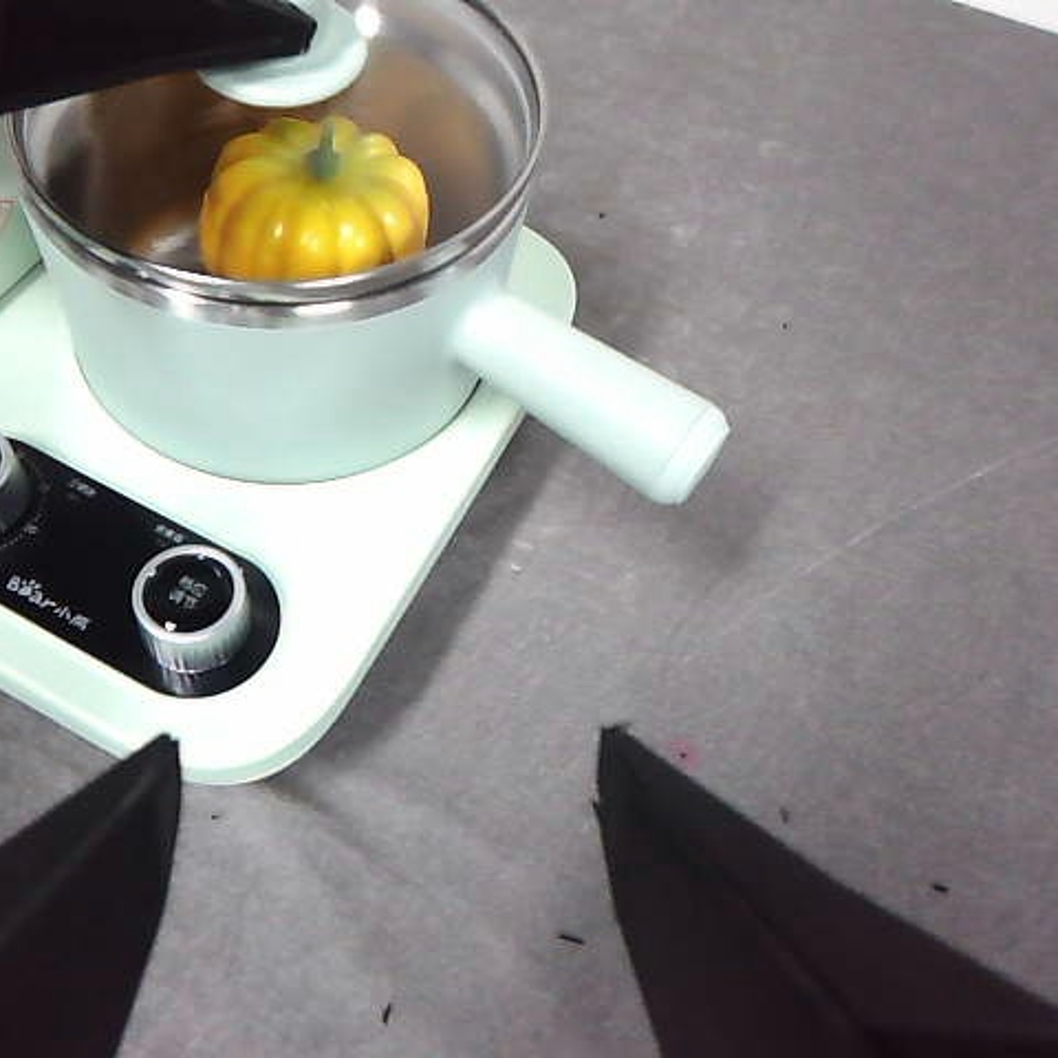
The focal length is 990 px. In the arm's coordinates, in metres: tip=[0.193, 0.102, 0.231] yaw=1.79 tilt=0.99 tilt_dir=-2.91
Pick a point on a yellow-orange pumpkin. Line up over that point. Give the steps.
Yellow-orange pumpkin: at (318, 206)
Where the gripper would land: (386, 1044)
Gap right in the picture ≈ -0.025 m
Gap up in the picture ≈ 0.232 m
Picture right, in the arm's axes = (cos(yaw), sin(yaw)) = (cos(1.79), sin(1.79)) = (-0.217, 0.976)
Picture up, in the arm's axes = (-sin(yaw), cos(yaw)) = (-0.976, -0.217)
Move = gap right × picture right + gap up × picture up = -0.025 × (-0.217, 0.976) + 0.232 × (-0.976, -0.217) = (-0.221, -0.075) m
Goal = tip + move = (0.193, 0.102) + (-0.221, -0.075) = (-0.028, 0.027) m
Length of the move = √((-0.221)² + (-0.075)²) = 0.233 m
Lined up to begin with (within 0.02 m)? 0.233 ≥ 0.02, so no
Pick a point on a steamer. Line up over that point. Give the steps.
Steamer: at (285, 375)
Where the gripper would land: (386, 1044)
Gap right in the picture ≈ -0.032 m
Gap up in the picture ≈ 0.153 m
Picture right, in the arm's axes = (cos(yaw), sin(yaw)) = (cos(1.79), sin(1.79)) = (-0.217, 0.976)
Picture up, in the arm's axes = (-sin(yaw), cos(yaw)) = (-0.976, -0.217)
Move = gap right × picture right + gap up × picture up = -0.032 × (-0.217, 0.976) + 0.153 × (-0.976, -0.217) = (-0.142, -0.064) m
Goal = tip + move = (0.193, 0.102) + (-0.142, -0.064) = (0.051, 0.038) m
Length of the move = √((-0.142)² + (-0.064)²) = 0.156 m
Lined up to begin with (within 0.02 m)? 0.156 ≥ 0.02, so no
